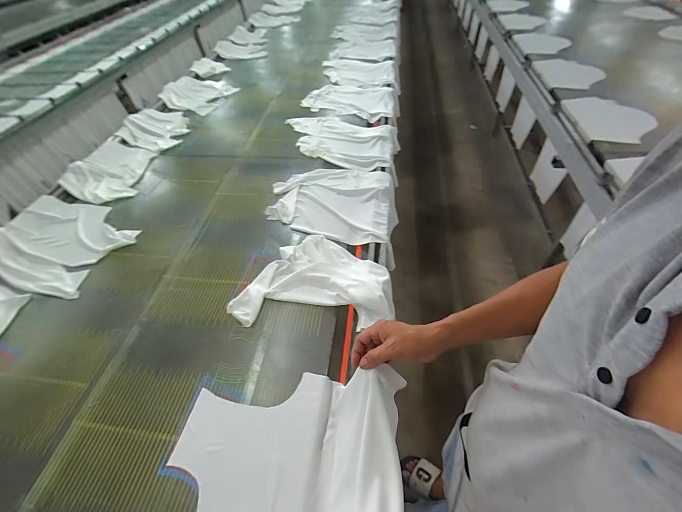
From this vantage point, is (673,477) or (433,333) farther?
(433,333)

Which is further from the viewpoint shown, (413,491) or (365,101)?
(365,101)

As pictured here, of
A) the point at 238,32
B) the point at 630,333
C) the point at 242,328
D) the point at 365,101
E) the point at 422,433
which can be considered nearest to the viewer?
the point at 630,333

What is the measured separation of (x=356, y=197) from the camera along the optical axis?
1072 mm

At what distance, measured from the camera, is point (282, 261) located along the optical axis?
2.936 ft

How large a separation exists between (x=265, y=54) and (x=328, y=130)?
1.062 metres

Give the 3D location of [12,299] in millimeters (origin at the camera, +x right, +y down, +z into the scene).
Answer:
(-968, 129, 877)

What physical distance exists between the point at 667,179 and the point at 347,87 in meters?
1.651

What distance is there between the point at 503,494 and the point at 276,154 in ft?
4.115

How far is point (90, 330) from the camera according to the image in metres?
0.799

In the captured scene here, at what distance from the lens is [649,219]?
0.230 meters

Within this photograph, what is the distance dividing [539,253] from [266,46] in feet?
7.429

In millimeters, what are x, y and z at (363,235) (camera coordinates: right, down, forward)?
(71, -66, 947)

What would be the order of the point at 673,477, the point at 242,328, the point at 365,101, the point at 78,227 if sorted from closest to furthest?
the point at 673,477
the point at 242,328
the point at 78,227
the point at 365,101

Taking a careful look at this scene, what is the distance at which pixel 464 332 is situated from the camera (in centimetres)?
45.8

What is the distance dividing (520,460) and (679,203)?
263 millimetres

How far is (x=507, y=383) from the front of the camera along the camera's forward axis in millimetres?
350

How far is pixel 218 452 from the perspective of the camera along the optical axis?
1.987ft

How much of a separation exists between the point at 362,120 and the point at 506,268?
1.220m

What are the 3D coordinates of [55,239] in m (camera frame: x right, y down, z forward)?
(-0.993, -0.058, 1.038)

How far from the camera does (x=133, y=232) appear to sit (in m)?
1.026

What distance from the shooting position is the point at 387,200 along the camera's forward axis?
101.5cm

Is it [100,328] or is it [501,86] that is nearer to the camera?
[100,328]
